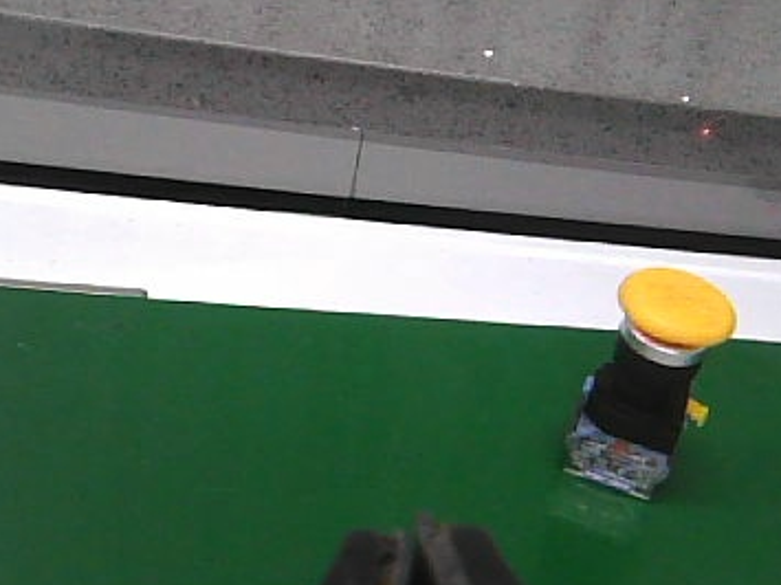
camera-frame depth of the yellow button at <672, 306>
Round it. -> It's about 35 cm away.
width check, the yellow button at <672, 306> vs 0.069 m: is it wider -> no
